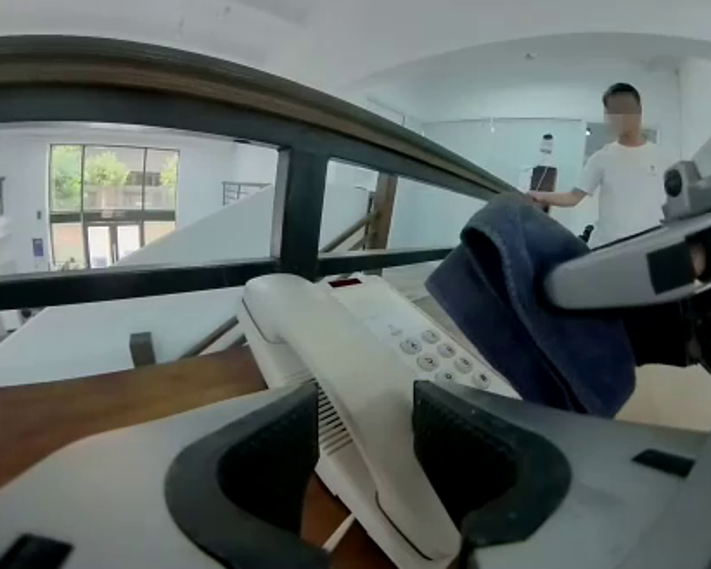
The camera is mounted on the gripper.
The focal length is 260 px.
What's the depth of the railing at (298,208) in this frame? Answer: approx. 0.35 metres
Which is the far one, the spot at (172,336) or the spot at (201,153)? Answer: the spot at (201,153)
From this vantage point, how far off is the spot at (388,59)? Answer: approx. 2.32 metres
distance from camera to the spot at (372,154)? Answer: approx. 0.37 metres
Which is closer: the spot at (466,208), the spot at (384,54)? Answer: the spot at (384,54)
